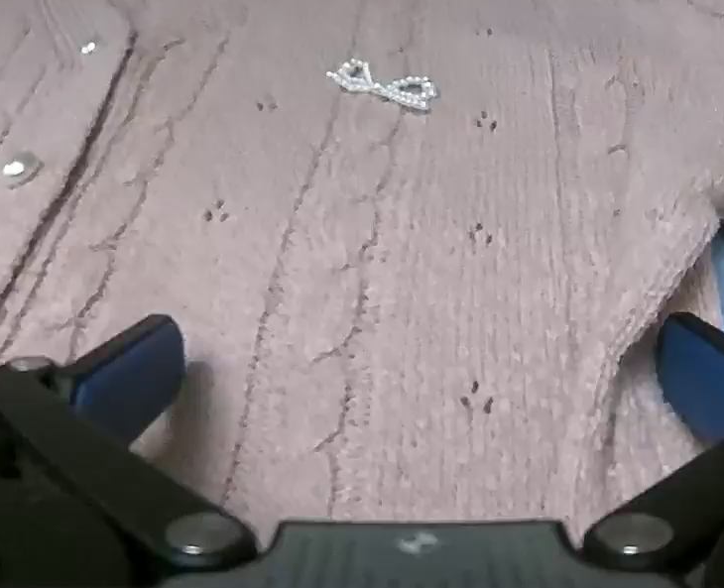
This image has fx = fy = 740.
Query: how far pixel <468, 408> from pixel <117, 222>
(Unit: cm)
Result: 10.7cm
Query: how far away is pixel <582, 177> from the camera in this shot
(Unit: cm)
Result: 18.6cm
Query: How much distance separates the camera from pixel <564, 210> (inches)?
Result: 7.1in
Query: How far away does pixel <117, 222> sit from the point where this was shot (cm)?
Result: 19.3cm
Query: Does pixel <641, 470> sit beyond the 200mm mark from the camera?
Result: no
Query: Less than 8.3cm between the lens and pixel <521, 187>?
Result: no
